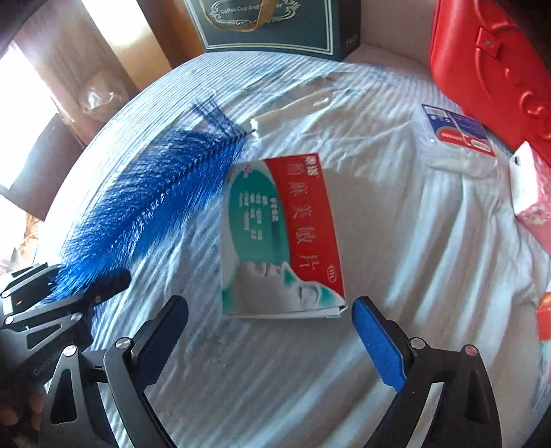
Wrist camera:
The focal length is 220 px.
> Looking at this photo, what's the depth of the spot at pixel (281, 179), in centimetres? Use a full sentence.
From the lens, the spot at pixel (281, 179) is about 14 cm away.
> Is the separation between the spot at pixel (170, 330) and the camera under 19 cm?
Yes
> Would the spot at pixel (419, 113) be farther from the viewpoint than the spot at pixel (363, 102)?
No
